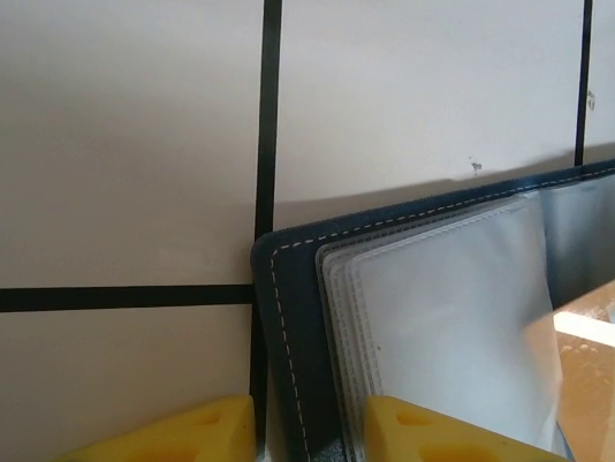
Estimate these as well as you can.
farther one between pixel <333, 63> and pixel <162, 445>: pixel <333, 63>
how much farther pixel <556, 14> is than pixel <84, 293>: 5.3 cm
depth at pixel <113, 318>: 8.1 cm
